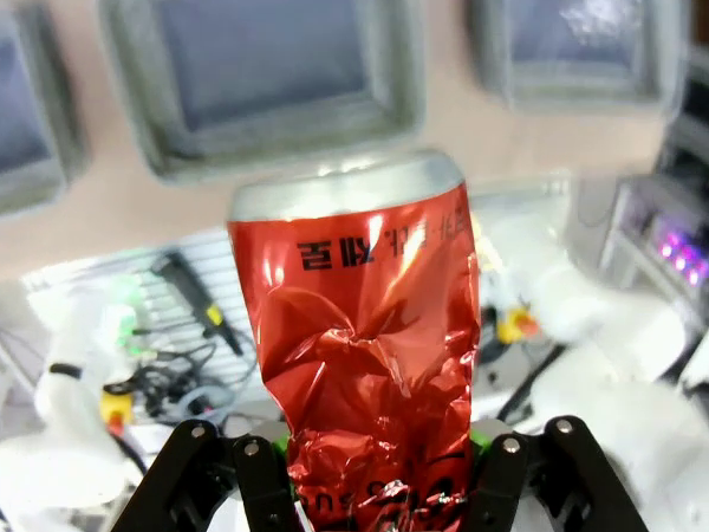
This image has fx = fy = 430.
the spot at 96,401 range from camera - 56.9 cm
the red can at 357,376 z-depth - 9.1 cm
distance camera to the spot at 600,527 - 7.1 cm
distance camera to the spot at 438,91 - 47.5 cm
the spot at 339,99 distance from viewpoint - 45.9 cm
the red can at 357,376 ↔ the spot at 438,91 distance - 45.8 cm
